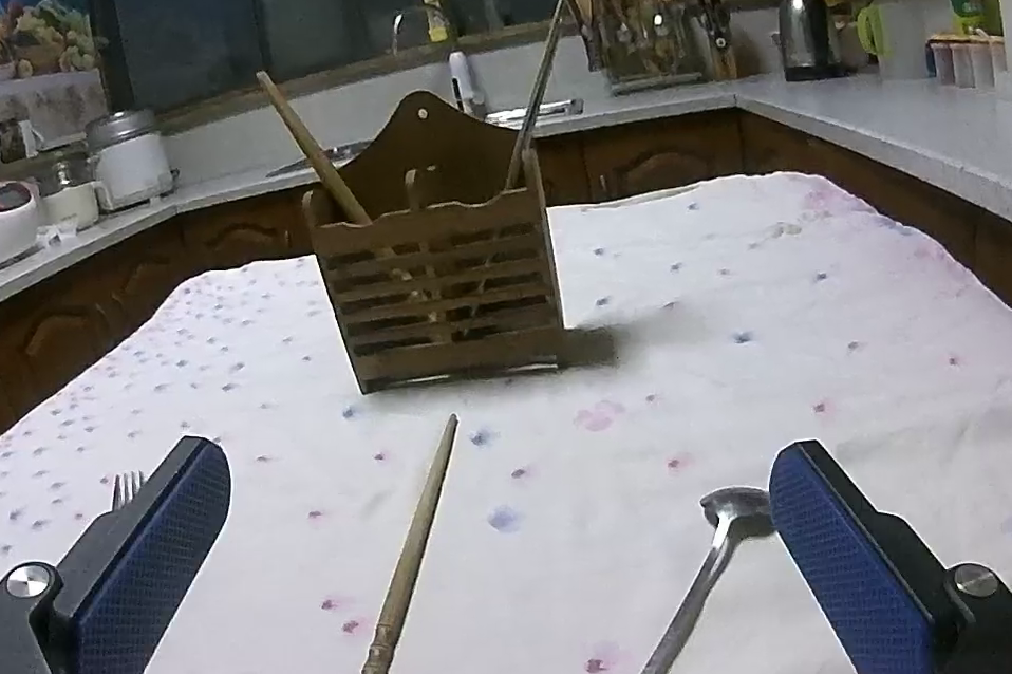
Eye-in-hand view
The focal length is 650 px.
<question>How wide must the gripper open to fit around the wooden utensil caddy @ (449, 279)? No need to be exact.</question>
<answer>Around 15 cm, I'd say.</answer>
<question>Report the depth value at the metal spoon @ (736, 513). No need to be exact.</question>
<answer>About 24 cm.</answer>
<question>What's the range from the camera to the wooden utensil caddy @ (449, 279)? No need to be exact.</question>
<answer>41 cm from the camera.</answer>
